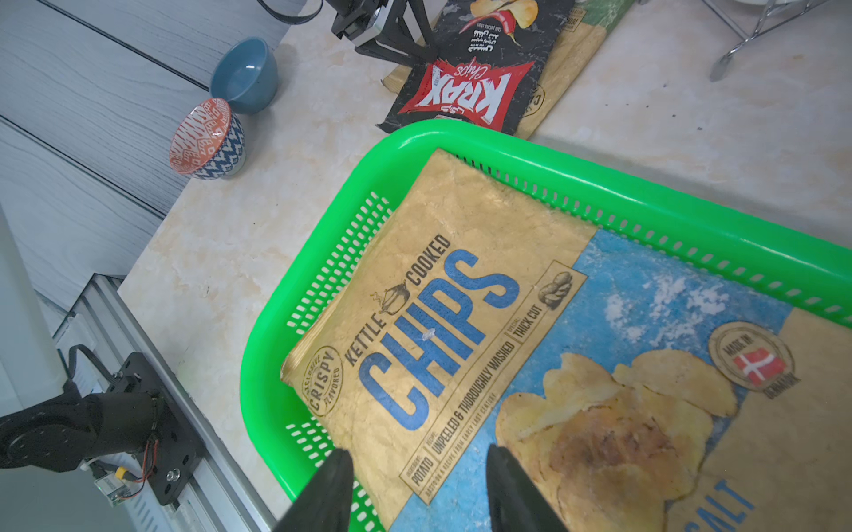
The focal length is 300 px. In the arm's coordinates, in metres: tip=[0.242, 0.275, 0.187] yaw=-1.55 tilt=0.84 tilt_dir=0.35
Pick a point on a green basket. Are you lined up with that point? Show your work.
Green basket: at (258, 368)
Spot straight below the gripper: (469, 427)
Error right in the picture ≈ -0.161 m
Error up in the picture ≈ 0.031 m
Picture right, in the arm's axes = (cos(yaw), sin(yaw)) = (cos(-1.55), sin(-1.55)) = (0.021, -1.000)
Picture up, in the arm's axes = (-sin(yaw), cos(yaw)) = (1.000, 0.021)
Move = error right × picture right + error up × picture up = -0.161 × (0.021, -1.000) + 0.031 × (1.000, 0.021) = (0.028, 0.162) m
Goal = tip + move = (0.242, 0.275) + (0.028, 0.162) = (0.270, 0.437) m
Length of the move = √(0.028² + 0.162²) = 0.164 m
Lined up (within 0.02 m)? 0.164 ≥ 0.02, so no
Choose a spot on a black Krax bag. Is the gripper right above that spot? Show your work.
Black Krax bag: at (465, 78)
Spot straight below the gripper: (469, 427)
Error right in the picture ≈ -0.003 m
Error up in the picture ≈ 0.314 m
Picture right, in the arm's axes = (cos(yaw), sin(yaw)) = (cos(-1.55), sin(-1.55)) = (0.021, -1.000)
Picture up, in the arm's axes = (-sin(yaw), cos(yaw)) = (1.000, 0.021)
Move = error right × picture right + error up × picture up = -0.003 × (0.021, -1.000) + 0.314 × (1.000, 0.021) = (0.314, 0.010) m
Goal = tip + move = (0.242, 0.275) + (0.314, 0.010) = (0.556, 0.285) m
Length of the move = √(0.314² + 0.010²) = 0.314 m
Lined up (within 0.02 m)? 0.314 ≥ 0.02, so no
